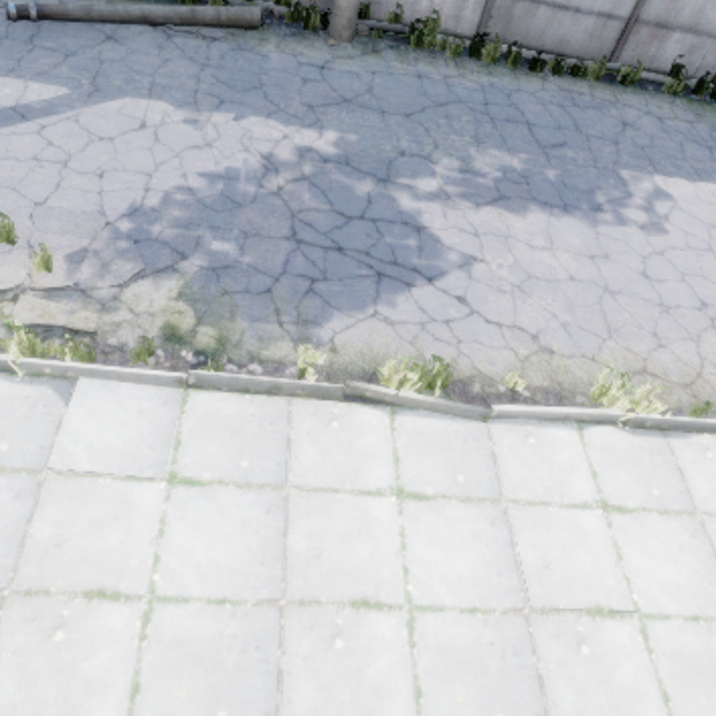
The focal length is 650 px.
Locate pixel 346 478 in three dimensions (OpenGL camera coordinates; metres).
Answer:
(-0.10, -1.08, -5.84)

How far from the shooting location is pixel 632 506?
6.24 meters

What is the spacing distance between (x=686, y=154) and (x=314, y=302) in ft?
26.6

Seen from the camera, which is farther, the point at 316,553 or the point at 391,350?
the point at 391,350

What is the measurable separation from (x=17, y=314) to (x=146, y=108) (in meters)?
4.30

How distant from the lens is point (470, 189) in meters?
9.38

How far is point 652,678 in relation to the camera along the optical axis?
518cm

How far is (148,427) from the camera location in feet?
18.9

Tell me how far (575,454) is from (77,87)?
828cm

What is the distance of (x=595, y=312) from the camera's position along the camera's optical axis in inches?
318

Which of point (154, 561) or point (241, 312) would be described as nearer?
point (154, 561)

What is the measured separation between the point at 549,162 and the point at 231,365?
6.62 m

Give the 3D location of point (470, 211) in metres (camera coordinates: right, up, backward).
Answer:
(1.56, 2.04, -9.01)

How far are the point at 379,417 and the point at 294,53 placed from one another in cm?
769

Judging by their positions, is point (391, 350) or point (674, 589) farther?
point (391, 350)

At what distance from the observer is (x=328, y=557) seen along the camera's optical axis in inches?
209

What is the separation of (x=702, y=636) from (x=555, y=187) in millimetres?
6604

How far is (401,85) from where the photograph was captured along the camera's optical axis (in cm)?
1113

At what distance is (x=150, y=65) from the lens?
393 inches

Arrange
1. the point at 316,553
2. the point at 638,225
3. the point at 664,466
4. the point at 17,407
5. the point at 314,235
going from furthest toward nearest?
the point at 638,225 → the point at 314,235 → the point at 664,466 → the point at 17,407 → the point at 316,553

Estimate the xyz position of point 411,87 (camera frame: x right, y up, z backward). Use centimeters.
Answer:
(92, 466, -1115)

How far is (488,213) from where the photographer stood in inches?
357

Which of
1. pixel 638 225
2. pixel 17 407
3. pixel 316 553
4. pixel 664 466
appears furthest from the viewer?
pixel 638 225
